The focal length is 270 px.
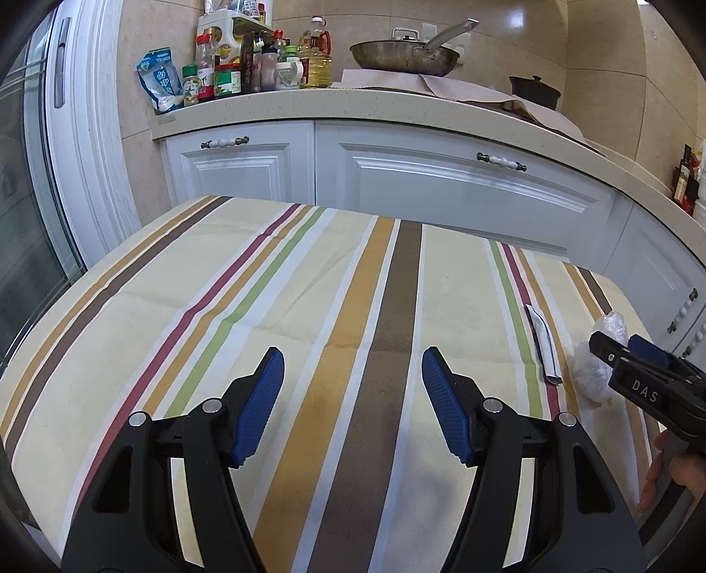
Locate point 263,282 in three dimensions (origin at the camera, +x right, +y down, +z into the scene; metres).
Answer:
(-0.086, -0.003, 0.248)

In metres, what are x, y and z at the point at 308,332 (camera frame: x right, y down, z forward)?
(-0.035, 0.036, 0.204)

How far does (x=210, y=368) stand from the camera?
0.171 m

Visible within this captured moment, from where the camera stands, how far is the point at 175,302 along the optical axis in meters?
0.219

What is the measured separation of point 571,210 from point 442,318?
0.591 metres

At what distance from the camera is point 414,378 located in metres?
0.176

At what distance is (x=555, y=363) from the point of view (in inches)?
6.70

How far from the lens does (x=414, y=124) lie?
45.2cm

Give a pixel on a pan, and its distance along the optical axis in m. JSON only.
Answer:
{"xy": [406, 57], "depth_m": 0.490}

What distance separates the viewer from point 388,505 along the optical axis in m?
0.110

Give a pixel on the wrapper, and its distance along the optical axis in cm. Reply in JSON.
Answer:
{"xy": [545, 344], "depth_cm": 18.9}

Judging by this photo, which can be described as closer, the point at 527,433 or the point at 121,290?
the point at 527,433

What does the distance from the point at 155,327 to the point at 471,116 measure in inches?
22.75

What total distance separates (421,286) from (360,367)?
0.110m

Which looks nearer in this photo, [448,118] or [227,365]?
[227,365]

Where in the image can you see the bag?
[595,375]

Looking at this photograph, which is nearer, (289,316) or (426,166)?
(289,316)

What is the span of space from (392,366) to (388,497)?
91 millimetres

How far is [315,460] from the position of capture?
0.130 meters

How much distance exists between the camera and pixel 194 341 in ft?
0.614
